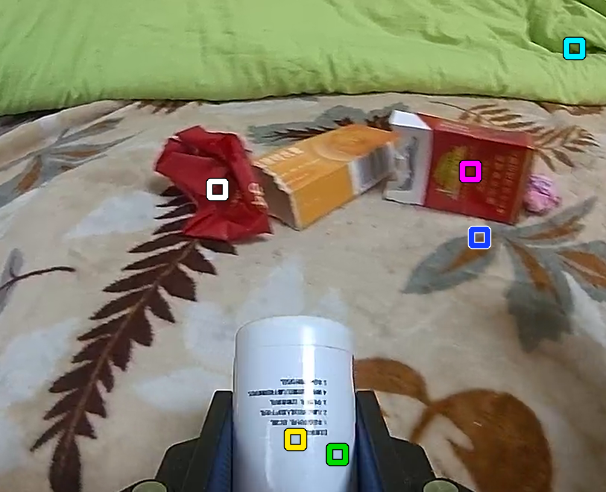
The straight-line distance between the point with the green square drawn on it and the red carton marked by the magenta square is 21.4 cm.
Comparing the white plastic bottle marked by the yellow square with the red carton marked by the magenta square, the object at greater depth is the red carton.
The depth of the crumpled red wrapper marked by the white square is 26.4 cm.
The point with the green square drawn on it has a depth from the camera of 9.2 cm.
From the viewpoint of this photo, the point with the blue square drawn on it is 26.0 cm away.
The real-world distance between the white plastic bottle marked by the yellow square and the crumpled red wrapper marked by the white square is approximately 19.4 cm.
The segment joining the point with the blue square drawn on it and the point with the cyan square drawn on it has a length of 49.3 cm.
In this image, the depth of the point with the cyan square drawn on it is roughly 53.9 cm.
